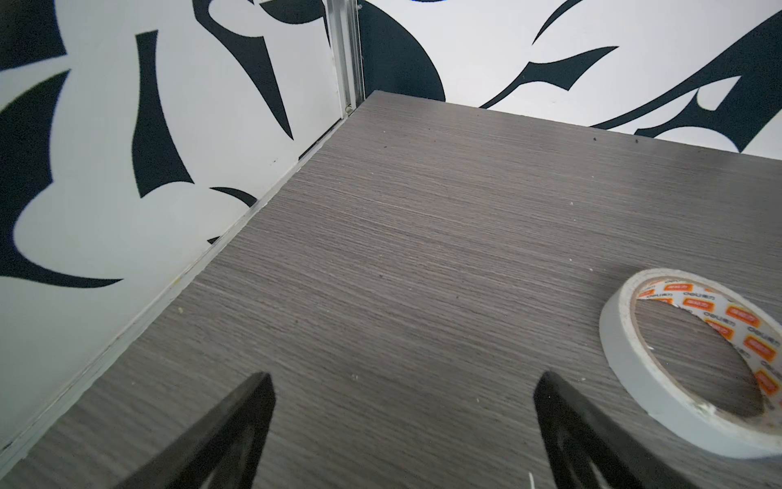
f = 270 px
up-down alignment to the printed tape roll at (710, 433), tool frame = down by 0.054 m
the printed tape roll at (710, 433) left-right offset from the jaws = right by 0.152 m
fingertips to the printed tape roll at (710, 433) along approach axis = 0.015 m
